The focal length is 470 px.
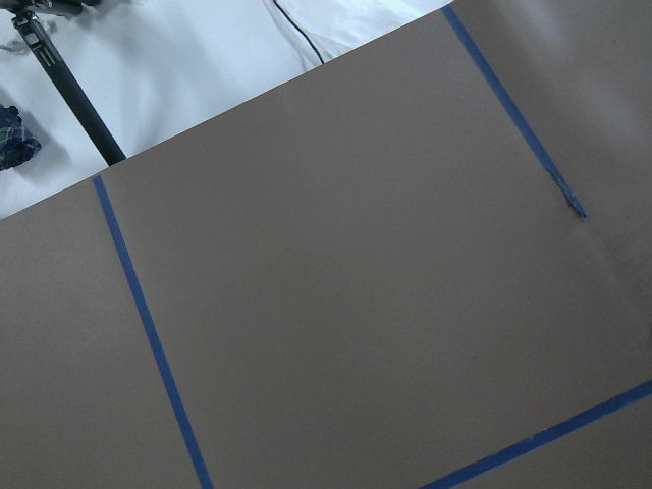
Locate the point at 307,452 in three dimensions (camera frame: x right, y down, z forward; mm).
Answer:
(-17, 178, 410)

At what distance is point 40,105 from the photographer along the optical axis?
619 mm

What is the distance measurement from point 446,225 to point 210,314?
0.235m

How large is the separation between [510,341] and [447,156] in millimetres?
179

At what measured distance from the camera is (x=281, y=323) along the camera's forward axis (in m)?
0.436

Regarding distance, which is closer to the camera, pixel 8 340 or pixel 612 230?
pixel 612 230

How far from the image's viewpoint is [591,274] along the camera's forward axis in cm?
41.3

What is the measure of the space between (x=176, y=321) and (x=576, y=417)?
0.360 m

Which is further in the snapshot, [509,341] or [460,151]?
[460,151]

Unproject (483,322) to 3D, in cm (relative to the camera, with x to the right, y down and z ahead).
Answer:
(13.7, 6.6, 41.5)

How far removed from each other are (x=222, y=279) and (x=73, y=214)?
0.575 ft

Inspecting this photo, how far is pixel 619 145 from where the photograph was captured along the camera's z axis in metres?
0.433

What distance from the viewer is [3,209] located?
59.3 cm

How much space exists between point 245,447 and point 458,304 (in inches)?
8.95

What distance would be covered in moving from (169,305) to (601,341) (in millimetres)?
387

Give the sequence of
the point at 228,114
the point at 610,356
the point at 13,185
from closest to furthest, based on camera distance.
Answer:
the point at 610,356
the point at 228,114
the point at 13,185

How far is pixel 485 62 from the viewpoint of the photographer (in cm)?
46.6

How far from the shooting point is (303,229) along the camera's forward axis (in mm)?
453

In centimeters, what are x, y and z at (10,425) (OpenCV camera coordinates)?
(-29.9, 16.9, 44.6)

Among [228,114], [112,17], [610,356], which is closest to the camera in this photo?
[610,356]

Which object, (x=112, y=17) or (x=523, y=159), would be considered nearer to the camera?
(x=523, y=159)

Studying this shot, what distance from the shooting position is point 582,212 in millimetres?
424

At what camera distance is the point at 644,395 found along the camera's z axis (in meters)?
0.388
